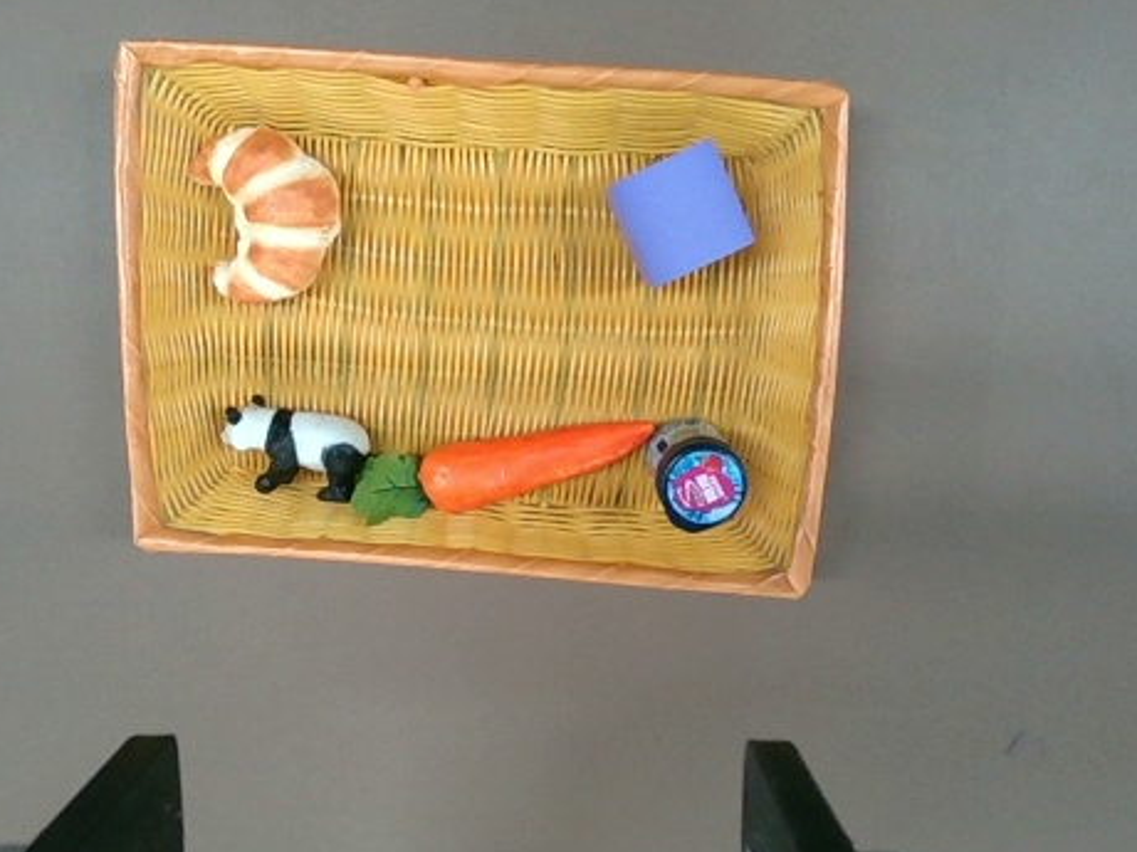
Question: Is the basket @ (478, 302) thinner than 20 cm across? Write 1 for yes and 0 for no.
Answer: 0

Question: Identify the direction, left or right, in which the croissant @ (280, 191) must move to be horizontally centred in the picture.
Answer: right

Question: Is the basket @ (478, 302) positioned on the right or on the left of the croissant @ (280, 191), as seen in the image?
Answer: right

